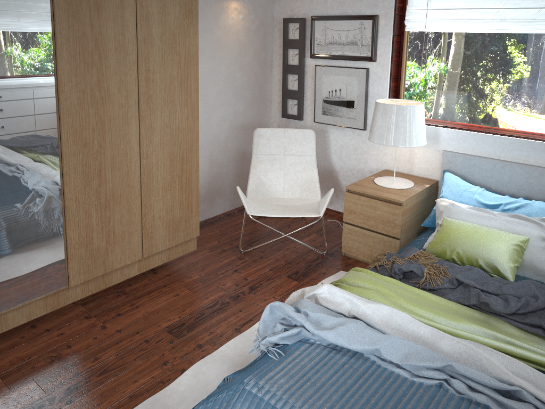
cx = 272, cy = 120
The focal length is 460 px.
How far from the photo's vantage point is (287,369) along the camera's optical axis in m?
1.73

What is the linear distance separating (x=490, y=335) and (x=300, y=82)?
261 centimetres

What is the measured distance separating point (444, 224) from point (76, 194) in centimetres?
205

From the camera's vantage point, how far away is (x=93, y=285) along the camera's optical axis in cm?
253

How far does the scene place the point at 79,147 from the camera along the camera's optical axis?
2334 mm

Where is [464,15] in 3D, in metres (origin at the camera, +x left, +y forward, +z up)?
(-1.36, 3.27, 0.74)

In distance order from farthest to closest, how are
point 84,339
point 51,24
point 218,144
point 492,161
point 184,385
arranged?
point 218,144 → point 492,161 → point 84,339 → point 51,24 → point 184,385

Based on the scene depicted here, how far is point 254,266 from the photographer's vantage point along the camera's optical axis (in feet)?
10.3

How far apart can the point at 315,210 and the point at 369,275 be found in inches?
40.8

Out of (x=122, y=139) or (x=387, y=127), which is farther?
(x=387, y=127)

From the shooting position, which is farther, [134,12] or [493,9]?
[493,9]

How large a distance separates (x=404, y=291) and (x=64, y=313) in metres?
1.82

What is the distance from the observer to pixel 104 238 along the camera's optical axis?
8.24 feet

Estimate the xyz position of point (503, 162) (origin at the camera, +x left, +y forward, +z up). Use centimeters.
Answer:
(-155, 310, -28)

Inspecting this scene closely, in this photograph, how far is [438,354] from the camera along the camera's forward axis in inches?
68.7

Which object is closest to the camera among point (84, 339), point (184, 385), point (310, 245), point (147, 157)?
point (184, 385)

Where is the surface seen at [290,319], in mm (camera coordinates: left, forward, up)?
(-74, 1933, -828)

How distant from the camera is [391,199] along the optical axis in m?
3.01

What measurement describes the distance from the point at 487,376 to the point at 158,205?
6.15ft

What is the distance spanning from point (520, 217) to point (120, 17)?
2.48 metres

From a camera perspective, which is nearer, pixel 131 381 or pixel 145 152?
pixel 131 381

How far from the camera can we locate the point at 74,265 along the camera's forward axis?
2396 mm

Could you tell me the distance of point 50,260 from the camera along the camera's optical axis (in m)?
2.31
